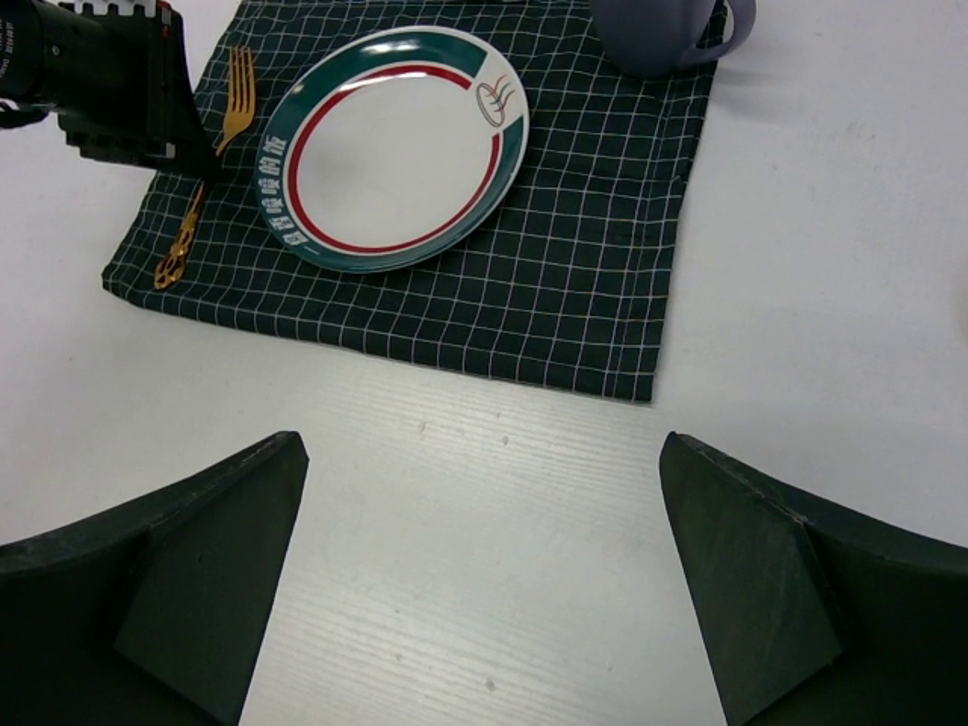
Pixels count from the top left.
in this photo, which way does the plate at <390, 150> have to slide to end up at the dark checked cloth at <549, 298>: right or left?
Answer:
right
Which side of the jaws is the purple mug on in the picture, left or right?
Answer:
right
Determine whether the purple mug is down or up from the dark checked cloth at <549, 298> in the image.
Answer:
up
Picture-wise, does getting the dark checked cloth at <549, 298> to the plate at <390, 150> require moving it down or up?
Answer:
up
After a forward step of 400 millimeters, would the gripper's fingertips sit beyond the dark checked cloth at <549, 298>?
Answer:
yes
